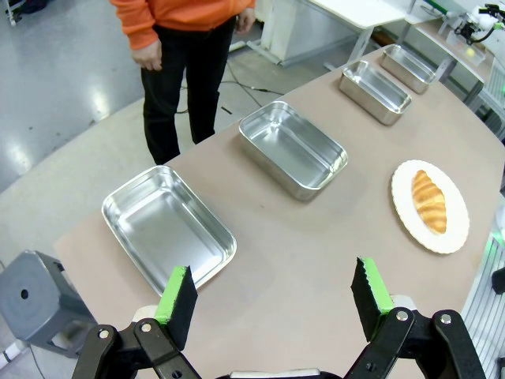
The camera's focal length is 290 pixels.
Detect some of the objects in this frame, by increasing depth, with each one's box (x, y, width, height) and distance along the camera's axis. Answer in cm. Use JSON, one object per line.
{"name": "white table", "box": [55, 69, 450, 309], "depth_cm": 40.4}
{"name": "rectangular metal tray", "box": [102, 166, 135, 129], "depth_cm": 43.2}
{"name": "golden croissant", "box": [412, 171, 35, 63], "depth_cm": 49.9}
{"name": "white plate", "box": [391, 160, 78, 93], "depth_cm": 50.9}
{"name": "rectangular metal tray", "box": [239, 101, 109, 100], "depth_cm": 55.0}
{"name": "gray plastic stool", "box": [0, 250, 96, 108], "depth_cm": 66.1}
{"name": "rectangular metal tray", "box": [339, 61, 73, 64], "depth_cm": 70.0}
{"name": "rectangular metal tray", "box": [381, 45, 55, 49], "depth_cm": 81.3}
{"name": "white table", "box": [414, 20, 80, 85], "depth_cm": 119.3}

